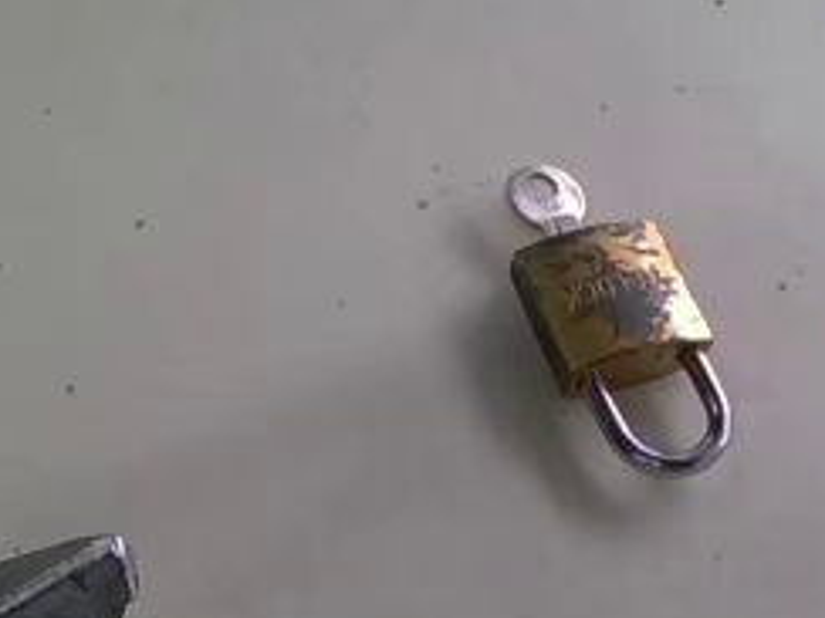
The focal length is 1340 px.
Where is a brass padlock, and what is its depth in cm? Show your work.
Pixel: (606, 302)
Opposite edges: (545, 354), (684, 284)
Span in the image = √((684 − 545)² + (354 − 284)²) = 156 px
Actual span ≈ 2.1 cm
Depth = focal length × actual span / span in the image = 1340 × 2.1 / 156 = 18.0 cm
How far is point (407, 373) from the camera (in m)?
0.180
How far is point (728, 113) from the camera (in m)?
0.214
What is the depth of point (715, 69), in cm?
21.9
